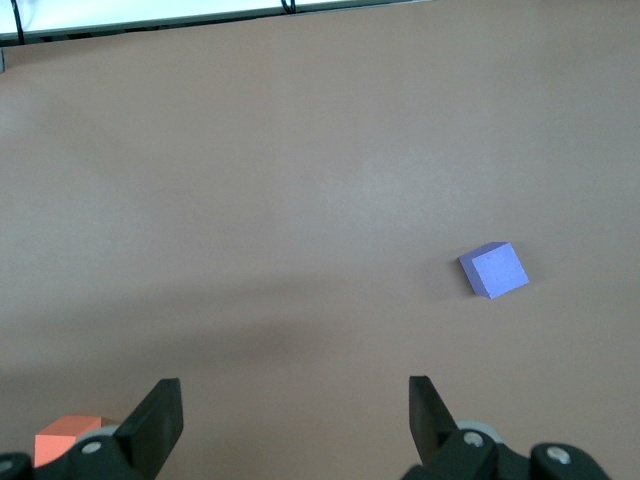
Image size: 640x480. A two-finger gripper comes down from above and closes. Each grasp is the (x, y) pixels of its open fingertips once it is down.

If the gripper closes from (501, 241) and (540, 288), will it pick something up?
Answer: No

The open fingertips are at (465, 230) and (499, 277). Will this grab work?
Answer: No

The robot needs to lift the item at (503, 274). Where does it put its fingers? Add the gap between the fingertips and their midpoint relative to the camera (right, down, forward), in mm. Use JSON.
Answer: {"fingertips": [[473, 243], [509, 294]], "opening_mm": 90, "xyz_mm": [244, 39, 557]}

